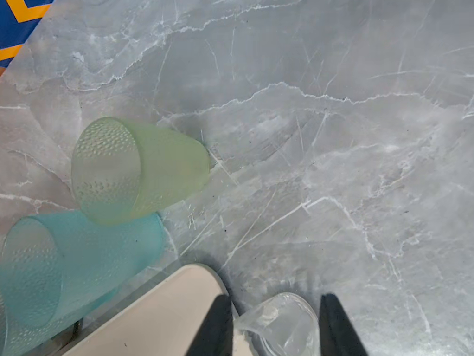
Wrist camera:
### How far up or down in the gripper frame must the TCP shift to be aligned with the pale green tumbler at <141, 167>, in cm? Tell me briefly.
Move 3.4 centimetres down.

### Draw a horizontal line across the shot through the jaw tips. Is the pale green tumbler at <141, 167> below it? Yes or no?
No.

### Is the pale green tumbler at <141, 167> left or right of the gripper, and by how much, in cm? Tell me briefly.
Something like 9.7 centimetres left.

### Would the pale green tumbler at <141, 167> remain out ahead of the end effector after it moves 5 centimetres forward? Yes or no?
yes

